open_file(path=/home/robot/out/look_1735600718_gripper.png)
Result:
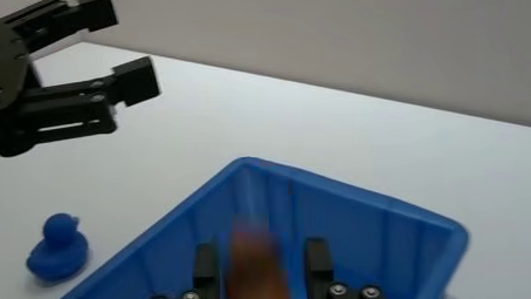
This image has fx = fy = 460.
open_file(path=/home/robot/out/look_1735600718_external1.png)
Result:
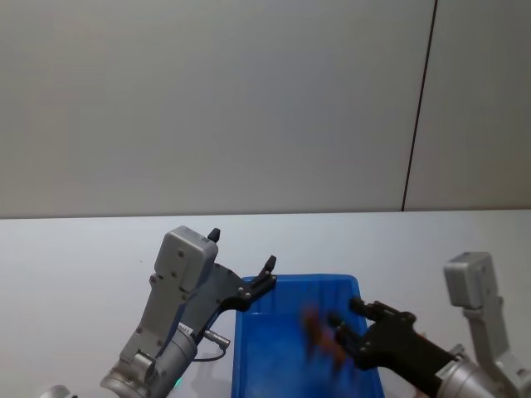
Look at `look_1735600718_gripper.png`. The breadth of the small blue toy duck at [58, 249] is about 41 mm.
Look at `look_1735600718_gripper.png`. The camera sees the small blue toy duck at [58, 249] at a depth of 384 mm.
